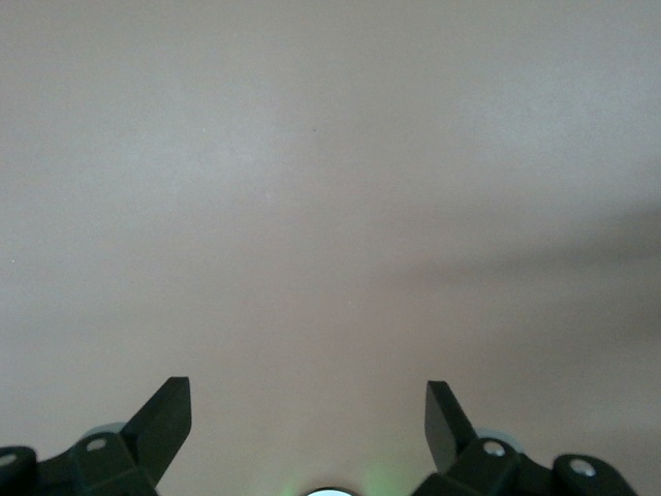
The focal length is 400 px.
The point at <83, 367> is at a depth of 0.667 m.
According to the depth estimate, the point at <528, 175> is 0.592 m from the camera.
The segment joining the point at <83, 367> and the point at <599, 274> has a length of 0.849 m.
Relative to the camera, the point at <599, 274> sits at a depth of 0.614 m.
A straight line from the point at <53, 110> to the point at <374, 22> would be 0.492 m long.
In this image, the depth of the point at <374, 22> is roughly 0.561 m.
